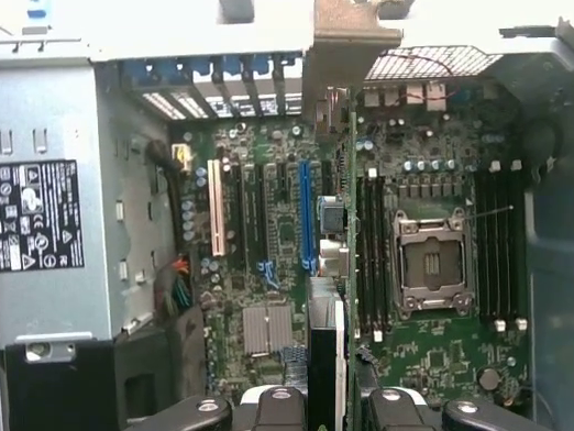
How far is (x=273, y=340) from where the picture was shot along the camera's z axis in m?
0.399

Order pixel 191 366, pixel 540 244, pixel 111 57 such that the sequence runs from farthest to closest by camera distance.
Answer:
pixel 540 244 → pixel 191 366 → pixel 111 57

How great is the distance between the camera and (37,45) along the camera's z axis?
0.847 ft

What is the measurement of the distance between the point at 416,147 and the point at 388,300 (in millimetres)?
145

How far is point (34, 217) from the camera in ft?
0.853

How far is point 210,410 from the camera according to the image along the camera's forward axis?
0.096 meters

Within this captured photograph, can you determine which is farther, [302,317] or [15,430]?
[302,317]

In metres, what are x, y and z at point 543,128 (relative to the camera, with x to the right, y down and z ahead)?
(0.219, -0.075, 0.359)

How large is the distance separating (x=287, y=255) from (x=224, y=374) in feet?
0.413

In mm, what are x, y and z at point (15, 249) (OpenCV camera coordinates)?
(-159, 20, 260)

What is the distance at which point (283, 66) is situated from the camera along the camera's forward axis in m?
0.291

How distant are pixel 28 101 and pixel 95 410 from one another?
0.613 feet

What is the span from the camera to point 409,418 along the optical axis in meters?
0.093

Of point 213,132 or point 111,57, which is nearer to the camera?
point 111,57

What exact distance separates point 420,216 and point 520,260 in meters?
0.105

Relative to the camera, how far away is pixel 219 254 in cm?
39.1

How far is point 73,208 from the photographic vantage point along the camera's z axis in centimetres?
26.0

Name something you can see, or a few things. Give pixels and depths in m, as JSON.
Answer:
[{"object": "cpu socket", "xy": [433, 261], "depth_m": 0.400}]
